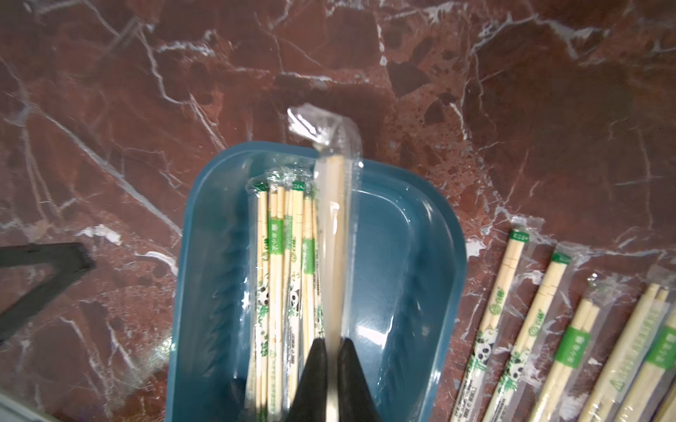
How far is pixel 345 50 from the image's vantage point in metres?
0.184

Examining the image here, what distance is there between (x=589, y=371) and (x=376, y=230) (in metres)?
0.186

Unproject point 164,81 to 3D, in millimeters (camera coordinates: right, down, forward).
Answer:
(-150, -110, 213)

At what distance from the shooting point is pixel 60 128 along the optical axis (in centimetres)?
23.8

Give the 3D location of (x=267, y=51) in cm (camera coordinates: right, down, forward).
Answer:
(-5.2, -12.3, 19.5)

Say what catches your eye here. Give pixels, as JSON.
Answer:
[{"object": "storage box", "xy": [420, 226]}]

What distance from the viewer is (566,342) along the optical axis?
17.5 cm

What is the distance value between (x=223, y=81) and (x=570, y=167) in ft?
0.899

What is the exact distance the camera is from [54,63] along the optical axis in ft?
0.758

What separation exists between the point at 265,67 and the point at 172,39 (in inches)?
3.56

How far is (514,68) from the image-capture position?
167 millimetres

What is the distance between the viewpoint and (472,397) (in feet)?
0.624

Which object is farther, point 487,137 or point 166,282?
point 166,282

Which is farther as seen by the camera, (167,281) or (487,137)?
(167,281)

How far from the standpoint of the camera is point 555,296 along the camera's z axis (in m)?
0.176

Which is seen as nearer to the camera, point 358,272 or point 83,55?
point 358,272

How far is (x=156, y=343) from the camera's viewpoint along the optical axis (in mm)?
245

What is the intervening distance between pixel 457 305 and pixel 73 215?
0.359m
